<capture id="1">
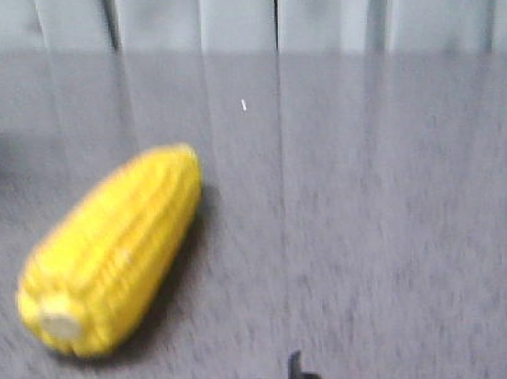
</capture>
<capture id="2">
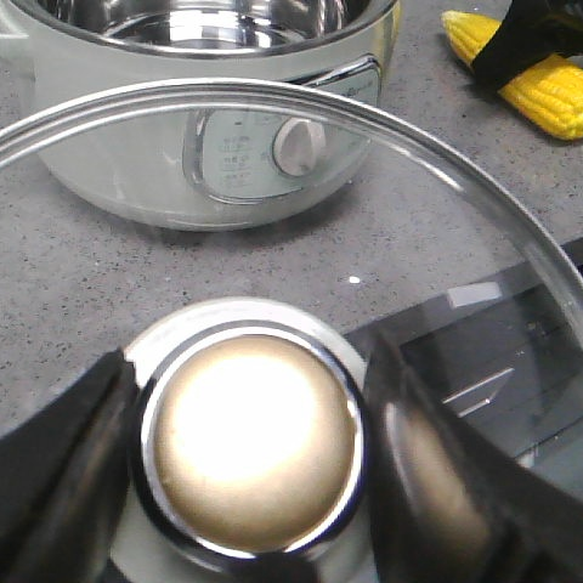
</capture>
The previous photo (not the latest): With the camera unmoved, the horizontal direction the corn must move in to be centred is right.
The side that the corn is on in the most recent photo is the right.
